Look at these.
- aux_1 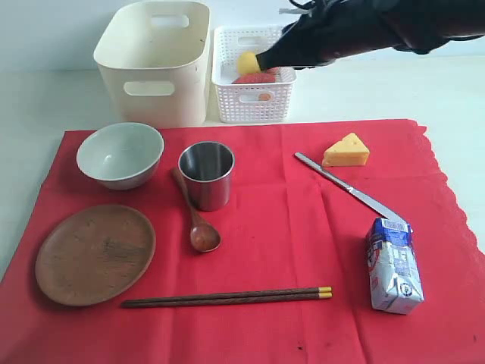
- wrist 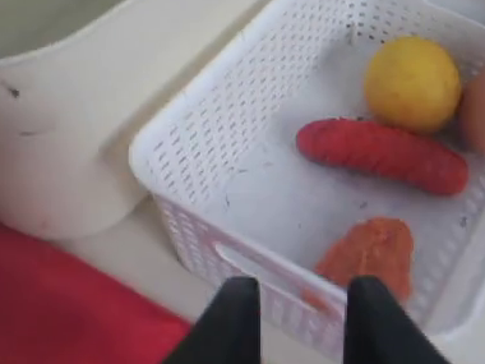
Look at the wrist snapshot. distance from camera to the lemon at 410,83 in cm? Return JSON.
{"result_cm": 33.7}
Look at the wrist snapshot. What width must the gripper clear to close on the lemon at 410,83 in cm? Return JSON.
{"result_cm": 5.4}
